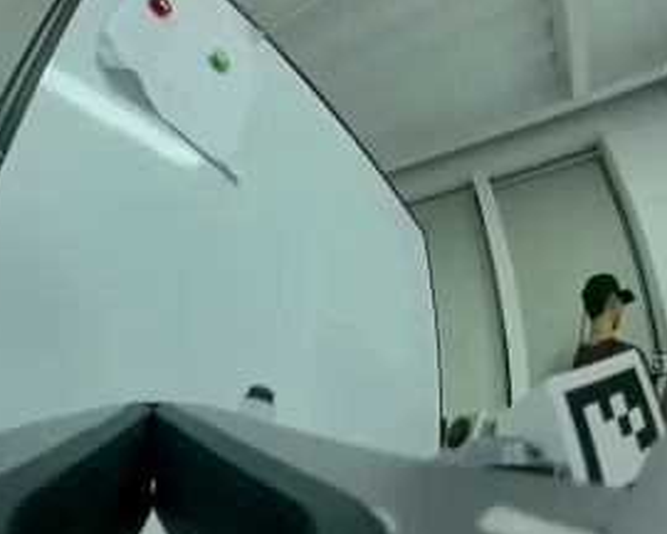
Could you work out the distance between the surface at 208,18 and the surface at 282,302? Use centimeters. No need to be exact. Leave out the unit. 35
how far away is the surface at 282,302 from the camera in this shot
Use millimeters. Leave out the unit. 394
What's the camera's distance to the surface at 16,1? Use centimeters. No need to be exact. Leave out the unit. 103
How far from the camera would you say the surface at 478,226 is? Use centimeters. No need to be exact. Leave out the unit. 235
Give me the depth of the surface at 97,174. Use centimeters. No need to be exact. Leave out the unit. 21
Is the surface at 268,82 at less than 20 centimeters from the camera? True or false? False.
